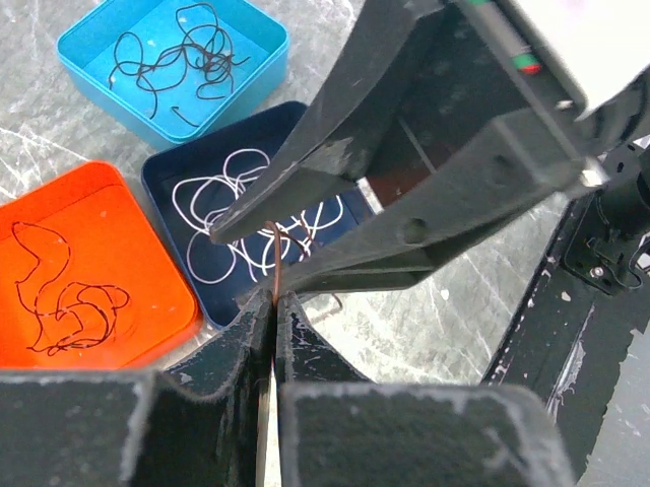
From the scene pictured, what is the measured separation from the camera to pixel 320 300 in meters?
0.446

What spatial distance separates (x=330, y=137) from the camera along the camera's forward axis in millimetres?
149

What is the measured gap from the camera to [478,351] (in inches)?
18.01

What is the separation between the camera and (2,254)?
0.407 meters

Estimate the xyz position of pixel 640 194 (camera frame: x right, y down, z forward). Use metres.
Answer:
(0.317, -0.050, 0.461)

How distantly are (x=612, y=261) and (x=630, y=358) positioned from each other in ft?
0.339

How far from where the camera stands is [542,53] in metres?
0.117

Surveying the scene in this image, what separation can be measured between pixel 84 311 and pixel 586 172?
0.423 meters

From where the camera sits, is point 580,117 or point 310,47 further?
point 310,47

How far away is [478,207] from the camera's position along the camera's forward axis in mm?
122

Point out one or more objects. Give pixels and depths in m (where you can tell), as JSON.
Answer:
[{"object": "thin dark brown cable", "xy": [277, 266]}, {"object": "teal tray", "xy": [267, 46]}, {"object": "navy tray", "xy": [161, 172], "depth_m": 0.430}, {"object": "white cable", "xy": [179, 207]}, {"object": "black cable", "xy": [63, 294]}]

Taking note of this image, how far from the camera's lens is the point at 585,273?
19.38 inches

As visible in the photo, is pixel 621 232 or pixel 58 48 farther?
pixel 621 232

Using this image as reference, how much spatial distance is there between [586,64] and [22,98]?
54.7 cm

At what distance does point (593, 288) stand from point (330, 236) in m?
0.295

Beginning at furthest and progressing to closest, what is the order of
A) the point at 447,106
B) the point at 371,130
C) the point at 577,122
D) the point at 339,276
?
1. the point at 339,276
2. the point at 371,130
3. the point at 447,106
4. the point at 577,122

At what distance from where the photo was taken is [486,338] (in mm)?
463

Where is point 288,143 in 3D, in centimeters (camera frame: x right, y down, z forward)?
(-1.3, -3.6, 15.9)
